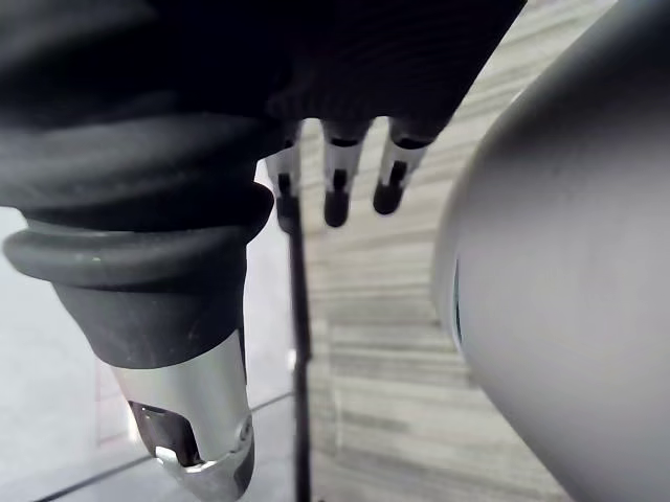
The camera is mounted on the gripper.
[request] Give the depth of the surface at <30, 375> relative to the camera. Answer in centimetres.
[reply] Estimated at 35.1 cm.
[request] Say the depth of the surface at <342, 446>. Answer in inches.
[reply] Around 27.8 in.
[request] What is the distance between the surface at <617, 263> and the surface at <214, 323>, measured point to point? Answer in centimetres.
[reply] It's about 12.0 cm.
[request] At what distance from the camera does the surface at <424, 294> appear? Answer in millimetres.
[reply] About 625 mm from the camera.
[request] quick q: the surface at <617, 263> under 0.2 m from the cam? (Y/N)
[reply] Y
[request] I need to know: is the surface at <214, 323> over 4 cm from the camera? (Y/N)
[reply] Y
